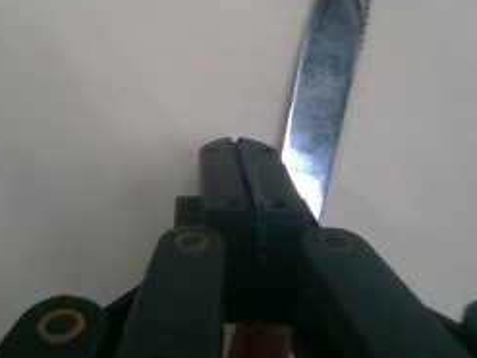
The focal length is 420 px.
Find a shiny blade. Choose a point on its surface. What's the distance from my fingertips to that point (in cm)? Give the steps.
Where the fingertips would meet: pixel (229, 173), depth ≈ 11.2 cm
Shiny blade: pixel (331, 45), depth ≈ 11.9 cm
Ahead = object depth - fingertip depth = 11.9 - 11.2 = 0.7 cm
Right of the fingertips ≈ 2.9 cm
Down from the fingertips ≈ -3.6 cm
Distance = sqrt(ahead^2 + right^2 + down^2) = sqrt(0.7^2 + 2.9^2 + (-3.6)^2) = 4.7 cm
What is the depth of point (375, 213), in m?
0.112
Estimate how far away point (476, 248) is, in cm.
11.0
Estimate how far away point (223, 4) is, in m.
0.120
